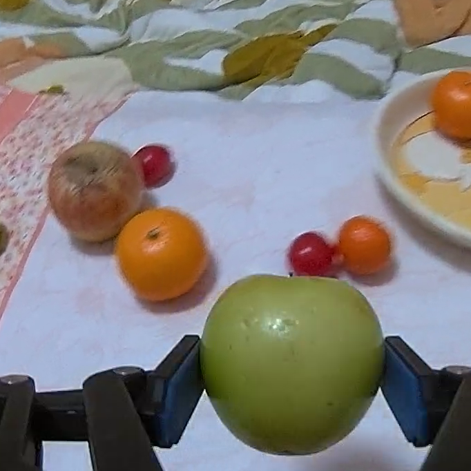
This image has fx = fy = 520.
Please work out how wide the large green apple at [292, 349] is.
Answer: 4.5 cm
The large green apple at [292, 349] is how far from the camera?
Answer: 11.5 cm
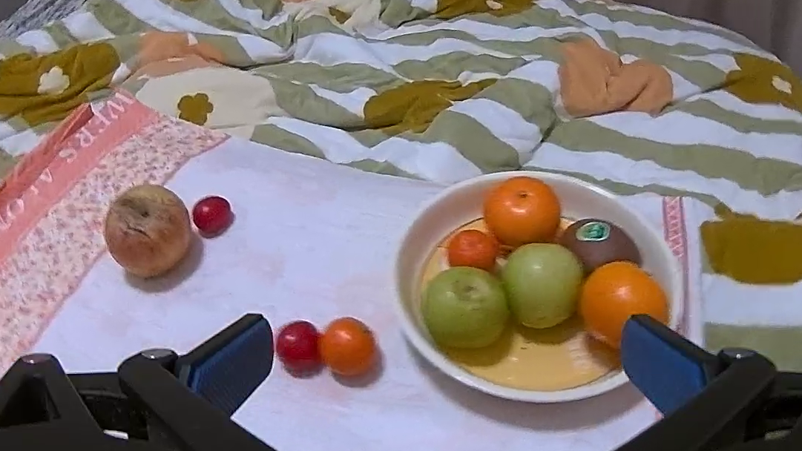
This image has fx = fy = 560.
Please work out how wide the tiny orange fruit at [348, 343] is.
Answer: 3.6 cm
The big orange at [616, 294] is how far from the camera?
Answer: 31.4 cm
